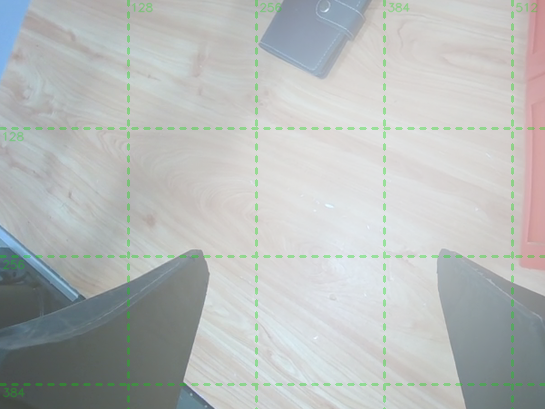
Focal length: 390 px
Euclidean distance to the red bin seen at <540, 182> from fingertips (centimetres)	17
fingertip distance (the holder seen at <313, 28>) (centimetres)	25
